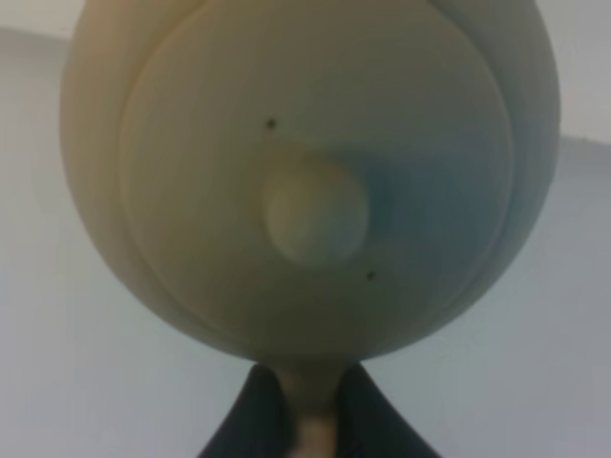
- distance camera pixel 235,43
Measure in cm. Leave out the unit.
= 8.6
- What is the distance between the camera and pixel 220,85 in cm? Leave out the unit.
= 8.8
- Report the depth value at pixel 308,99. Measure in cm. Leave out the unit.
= 8.7
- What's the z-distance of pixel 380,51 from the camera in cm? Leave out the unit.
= 8.7
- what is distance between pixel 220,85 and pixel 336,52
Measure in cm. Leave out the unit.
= 1.8
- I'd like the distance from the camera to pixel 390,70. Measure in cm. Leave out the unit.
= 8.8
